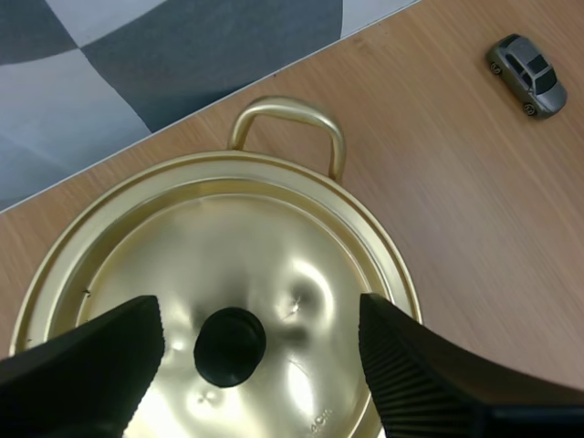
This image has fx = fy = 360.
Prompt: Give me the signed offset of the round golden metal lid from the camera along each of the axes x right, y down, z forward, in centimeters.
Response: (-3.9, 0.7, 16.6)

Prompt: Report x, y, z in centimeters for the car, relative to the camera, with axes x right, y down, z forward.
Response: (15.4, -11.4, 25.2)

